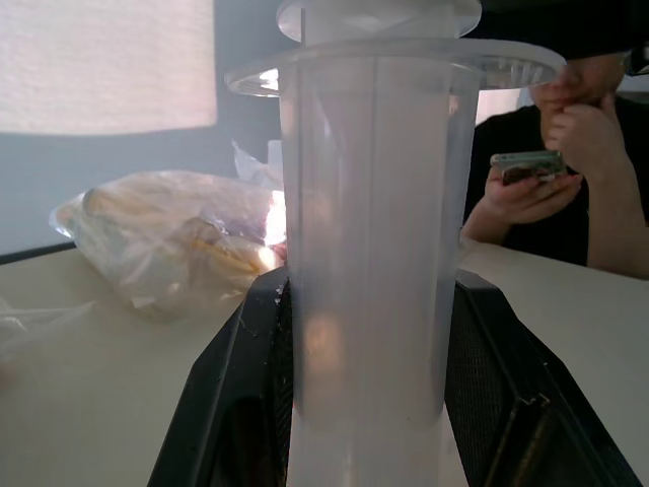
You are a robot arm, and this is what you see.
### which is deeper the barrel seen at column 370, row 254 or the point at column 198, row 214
The point at column 198, row 214 is further away.

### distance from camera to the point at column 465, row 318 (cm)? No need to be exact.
It's 8 cm away.

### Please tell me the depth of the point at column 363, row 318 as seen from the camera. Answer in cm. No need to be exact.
Close to 8 cm.

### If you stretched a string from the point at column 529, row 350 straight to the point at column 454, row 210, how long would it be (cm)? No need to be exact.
Somewhere around 3 cm.

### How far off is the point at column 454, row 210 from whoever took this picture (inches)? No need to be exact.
It's 3 in away.

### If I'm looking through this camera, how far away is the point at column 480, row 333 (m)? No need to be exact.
Its depth is about 0.07 m.

